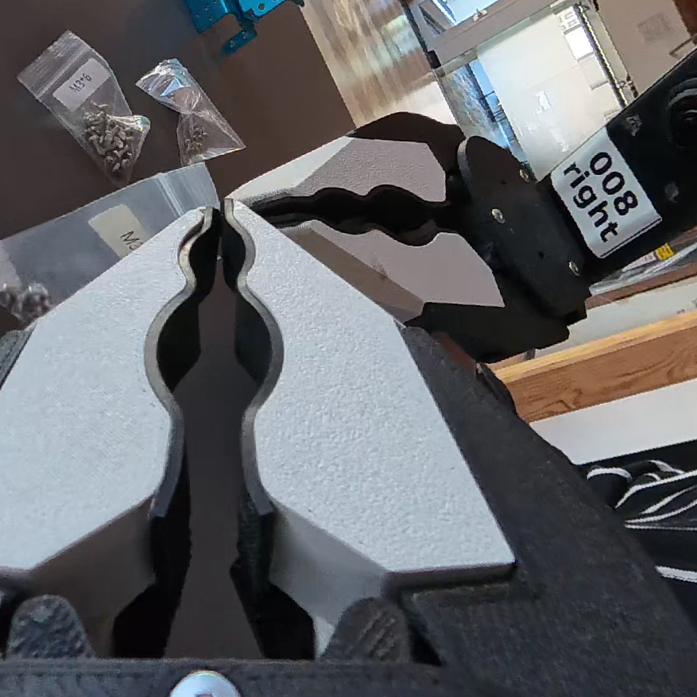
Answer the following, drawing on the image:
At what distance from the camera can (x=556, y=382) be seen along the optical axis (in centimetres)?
250.4

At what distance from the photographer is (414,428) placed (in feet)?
0.28

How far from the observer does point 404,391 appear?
8.9cm

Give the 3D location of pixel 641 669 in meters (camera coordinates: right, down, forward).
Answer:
(0.024, 0.027, 0.066)

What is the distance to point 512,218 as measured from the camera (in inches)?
9.39

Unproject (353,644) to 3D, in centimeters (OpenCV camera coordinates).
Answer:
(-0.1, 2.6, 6.2)

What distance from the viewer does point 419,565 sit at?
7.0 centimetres

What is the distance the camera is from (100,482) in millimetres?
71

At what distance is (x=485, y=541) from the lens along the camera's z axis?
2.90 inches

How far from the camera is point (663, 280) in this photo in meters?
5.18

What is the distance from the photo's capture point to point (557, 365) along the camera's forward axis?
98.06 inches
